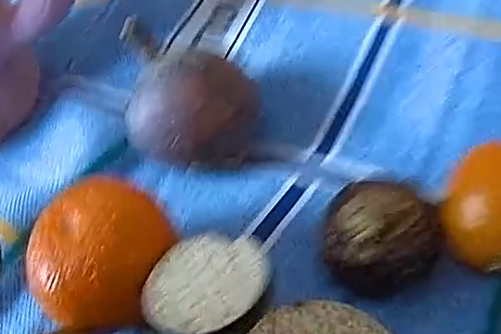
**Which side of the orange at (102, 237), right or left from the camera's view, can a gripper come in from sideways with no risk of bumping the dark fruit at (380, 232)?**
left

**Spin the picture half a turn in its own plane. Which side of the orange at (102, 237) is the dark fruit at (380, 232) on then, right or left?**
left

